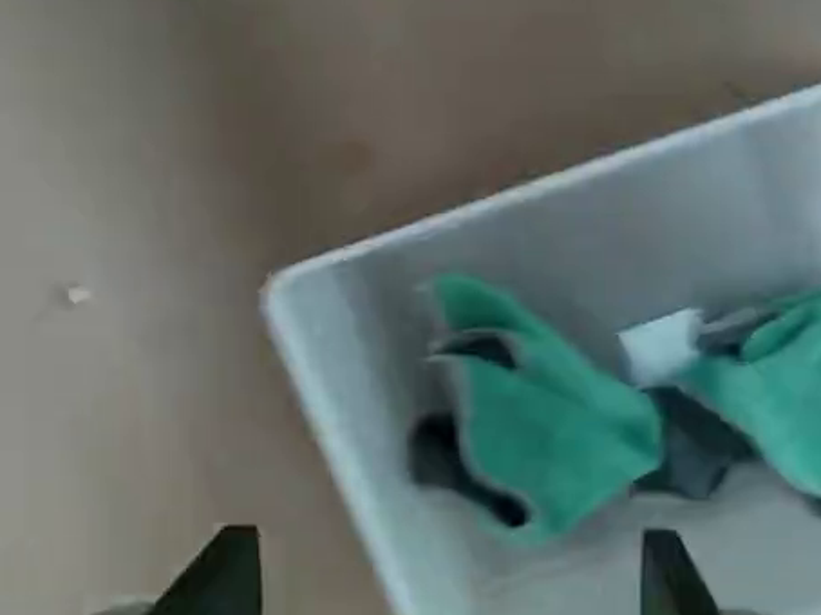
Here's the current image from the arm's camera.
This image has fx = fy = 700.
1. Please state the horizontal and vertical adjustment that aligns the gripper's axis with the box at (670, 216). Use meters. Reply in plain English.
Aligning the claw with the box at (670, 216) in the gripper's frame takes 0.098 meters to the right and 0.075 meters up.
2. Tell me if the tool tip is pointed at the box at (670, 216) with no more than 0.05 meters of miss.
nope
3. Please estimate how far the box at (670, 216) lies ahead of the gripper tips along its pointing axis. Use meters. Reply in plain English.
The forward offset of the box at (670, 216) from the gripper's fingertips along the approach axis is 0.224 meters.
